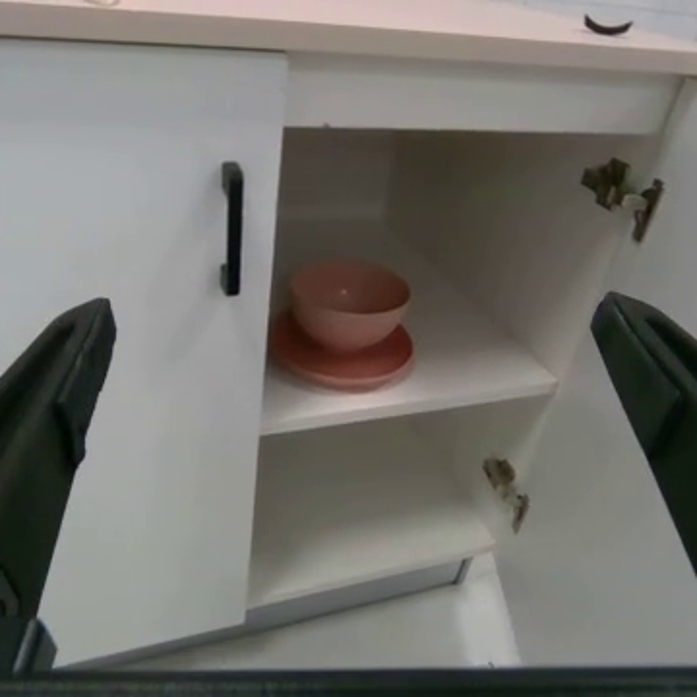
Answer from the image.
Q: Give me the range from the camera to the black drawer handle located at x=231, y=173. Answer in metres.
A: 0.448 metres.
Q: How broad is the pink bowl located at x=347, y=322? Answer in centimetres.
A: 13.6 centimetres.
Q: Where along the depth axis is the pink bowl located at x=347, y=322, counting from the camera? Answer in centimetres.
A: 69.8 centimetres.
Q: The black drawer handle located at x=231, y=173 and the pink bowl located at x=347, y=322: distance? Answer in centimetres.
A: 28.2 centimetres.
